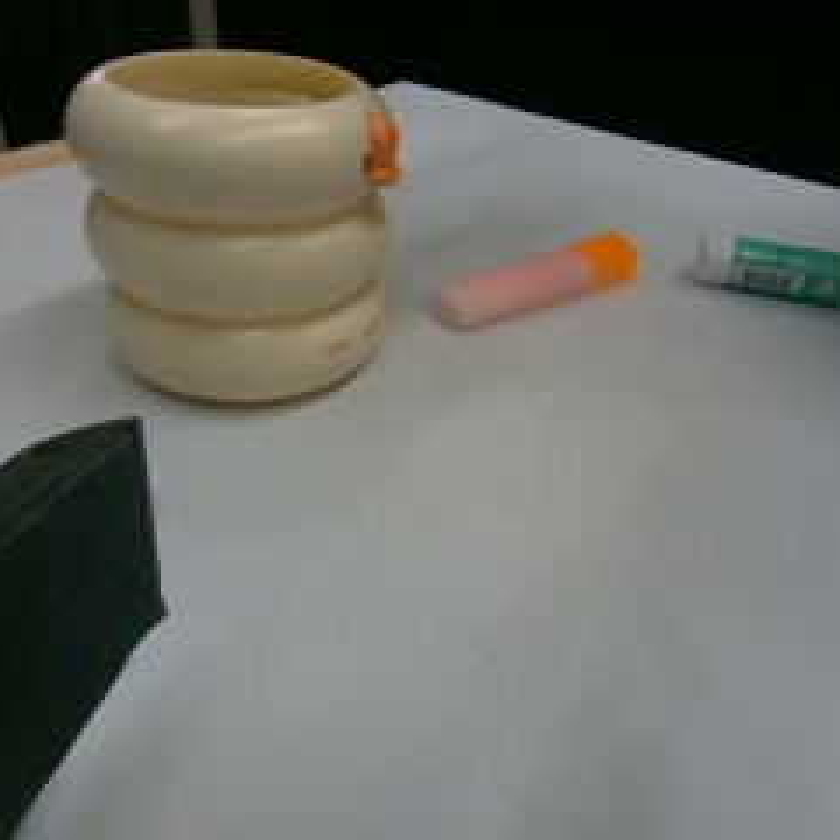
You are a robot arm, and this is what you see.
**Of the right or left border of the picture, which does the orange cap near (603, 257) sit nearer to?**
right

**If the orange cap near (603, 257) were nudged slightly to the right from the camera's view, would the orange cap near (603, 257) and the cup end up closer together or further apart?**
further apart

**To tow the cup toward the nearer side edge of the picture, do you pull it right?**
no

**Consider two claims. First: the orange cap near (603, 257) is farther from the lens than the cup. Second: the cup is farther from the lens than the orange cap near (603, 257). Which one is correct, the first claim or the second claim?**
the first claim

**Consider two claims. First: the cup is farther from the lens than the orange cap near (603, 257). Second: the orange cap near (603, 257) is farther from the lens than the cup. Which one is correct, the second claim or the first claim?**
the second claim

